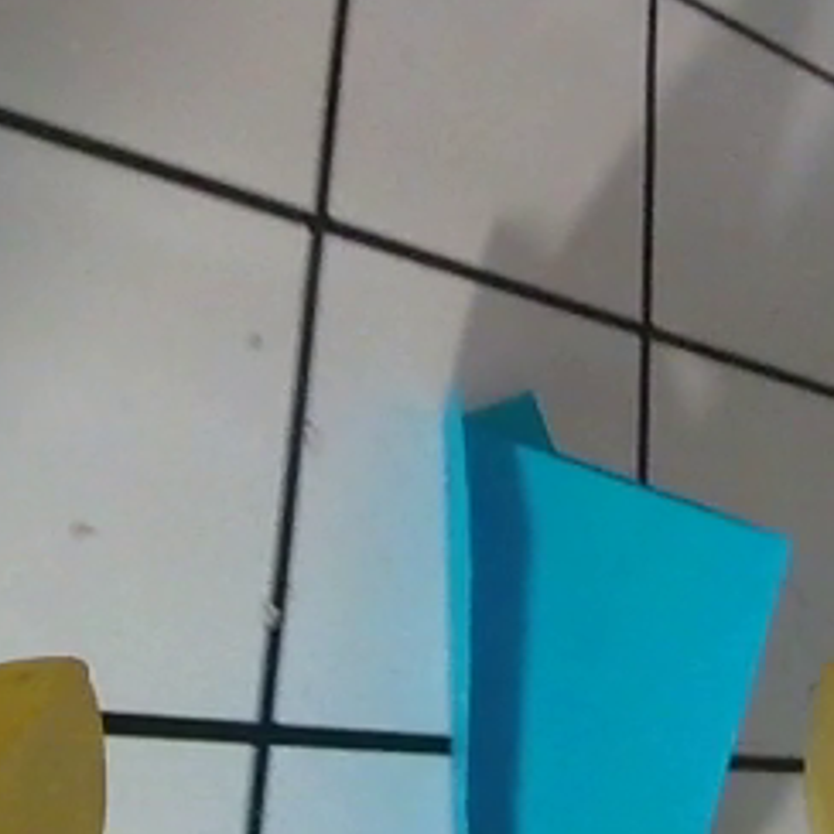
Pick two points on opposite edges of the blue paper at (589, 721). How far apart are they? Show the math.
True size ≈ 5.3 cm
Opposite edges: (452, 721), (740, 721)
Size in pixels = 740 - 452 = 288 px
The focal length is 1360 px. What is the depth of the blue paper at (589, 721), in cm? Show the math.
Distance from the camera = focal length × true size / size in pixels = 1360 × 5.3 / 288 = 25.0 cm
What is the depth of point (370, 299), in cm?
28.5
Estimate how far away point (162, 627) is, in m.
0.239
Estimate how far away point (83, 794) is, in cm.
9.0
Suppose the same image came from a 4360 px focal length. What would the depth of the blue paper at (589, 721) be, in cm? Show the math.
Distance from the camera = focal length × true size / size in pixels = 4360 × 5.3 / 288 = 80.2 cm
